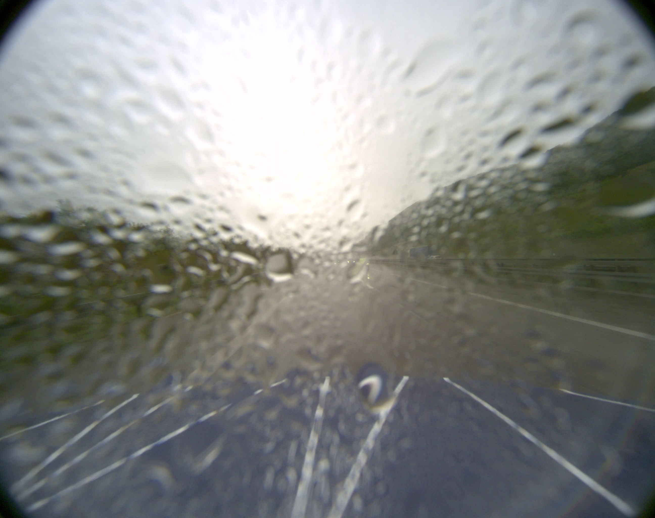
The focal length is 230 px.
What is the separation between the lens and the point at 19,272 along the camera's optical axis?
327 inches

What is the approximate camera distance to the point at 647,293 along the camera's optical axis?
7778 millimetres

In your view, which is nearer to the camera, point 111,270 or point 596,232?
point 111,270

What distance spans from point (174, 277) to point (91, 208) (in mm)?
6237

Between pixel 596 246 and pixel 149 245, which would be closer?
pixel 149 245

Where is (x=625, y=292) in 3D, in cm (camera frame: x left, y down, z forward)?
(-1073, 112, 833)

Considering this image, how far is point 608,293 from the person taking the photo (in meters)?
8.69

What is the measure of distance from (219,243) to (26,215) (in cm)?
1630

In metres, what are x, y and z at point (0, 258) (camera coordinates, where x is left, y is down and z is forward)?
(11.92, -0.10, 8.36)

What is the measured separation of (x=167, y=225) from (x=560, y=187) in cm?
8811

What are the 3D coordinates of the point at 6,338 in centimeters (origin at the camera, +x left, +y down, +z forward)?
(539, 128, 385)

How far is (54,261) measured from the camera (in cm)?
986

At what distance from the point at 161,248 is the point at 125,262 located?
201 inches

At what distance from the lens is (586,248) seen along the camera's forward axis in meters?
31.1

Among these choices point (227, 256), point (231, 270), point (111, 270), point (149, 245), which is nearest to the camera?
point (111, 270)

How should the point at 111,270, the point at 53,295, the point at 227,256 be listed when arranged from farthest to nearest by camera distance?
the point at 227,256, the point at 111,270, the point at 53,295

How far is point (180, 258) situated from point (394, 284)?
16267 millimetres

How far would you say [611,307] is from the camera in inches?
342

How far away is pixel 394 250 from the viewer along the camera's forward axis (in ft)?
132

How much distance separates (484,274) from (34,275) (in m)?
22.9

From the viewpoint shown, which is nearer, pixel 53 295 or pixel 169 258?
pixel 53 295

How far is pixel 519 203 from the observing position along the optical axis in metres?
77.2

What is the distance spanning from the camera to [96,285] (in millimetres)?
9906
